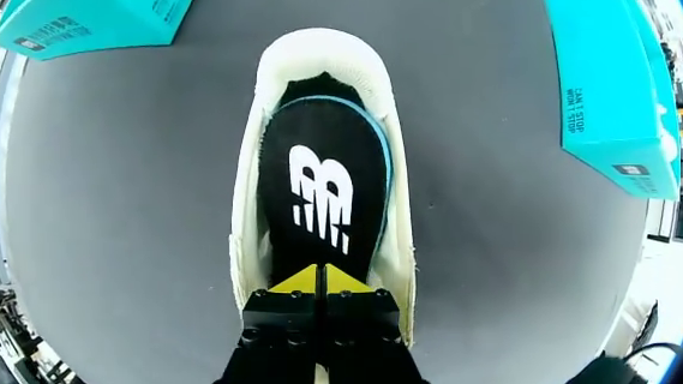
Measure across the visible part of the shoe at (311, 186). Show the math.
Actual span: about 7.4 cm
Endpoints: (234, 186), (407, 186)
Span in pixels = 407 - 234 = 173 px
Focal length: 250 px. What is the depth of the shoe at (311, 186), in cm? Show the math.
Distance from the camera = focal length * actual span / span in pixels = 250 * 7.4 / 173 = 10.7 cm
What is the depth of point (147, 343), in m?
0.190
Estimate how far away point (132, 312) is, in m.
0.190
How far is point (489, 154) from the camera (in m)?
0.185
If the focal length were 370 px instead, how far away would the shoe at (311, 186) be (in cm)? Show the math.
Distance from the camera = focal length * actual span / span in pixels = 370 * 7.4 / 173 = 15.8 cm
